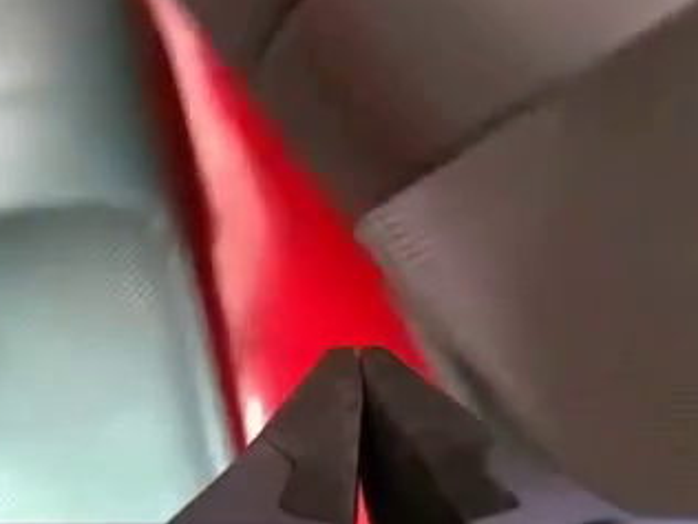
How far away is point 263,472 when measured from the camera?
0.066 m

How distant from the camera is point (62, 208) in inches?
6.15

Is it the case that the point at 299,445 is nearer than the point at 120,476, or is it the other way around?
the point at 299,445

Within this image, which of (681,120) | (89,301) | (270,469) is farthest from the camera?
(89,301)

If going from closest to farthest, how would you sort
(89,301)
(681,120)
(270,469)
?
(270,469)
(681,120)
(89,301)

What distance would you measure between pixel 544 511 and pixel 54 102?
11.8 centimetres

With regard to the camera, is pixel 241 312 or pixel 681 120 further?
pixel 241 312

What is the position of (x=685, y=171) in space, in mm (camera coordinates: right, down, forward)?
(53, -14, 116)

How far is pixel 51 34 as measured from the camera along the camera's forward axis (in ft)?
0.468

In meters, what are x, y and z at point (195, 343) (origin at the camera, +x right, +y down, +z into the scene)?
(-0.037, 0.020, 0.168)

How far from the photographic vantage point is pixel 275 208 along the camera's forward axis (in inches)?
7.32

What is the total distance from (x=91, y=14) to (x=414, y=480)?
0.128 metres

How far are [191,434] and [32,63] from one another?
0.296 ft

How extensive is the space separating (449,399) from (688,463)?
2.63 inches

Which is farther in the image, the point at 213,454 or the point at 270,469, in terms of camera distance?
the point at 213,454

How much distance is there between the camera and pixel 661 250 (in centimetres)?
12.0

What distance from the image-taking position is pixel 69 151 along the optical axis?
13.6 centimetres

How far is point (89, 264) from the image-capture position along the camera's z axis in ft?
0.531

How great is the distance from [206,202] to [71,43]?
0.055 m

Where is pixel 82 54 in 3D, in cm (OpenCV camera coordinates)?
(-5.7, -4.4, 14.7)

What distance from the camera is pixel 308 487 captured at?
0.209 feet

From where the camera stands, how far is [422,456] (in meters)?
0.071

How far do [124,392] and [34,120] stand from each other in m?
0.067
